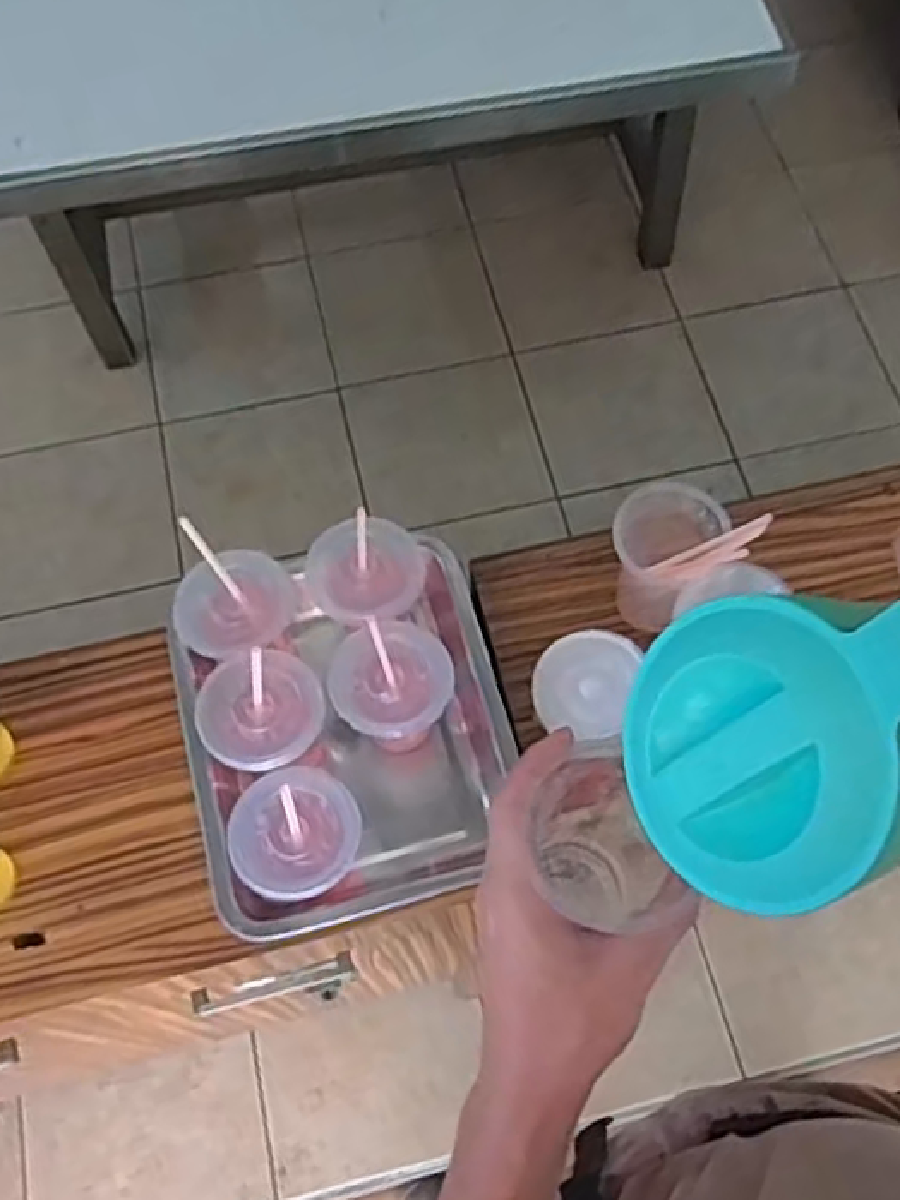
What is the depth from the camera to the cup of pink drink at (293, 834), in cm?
76.5
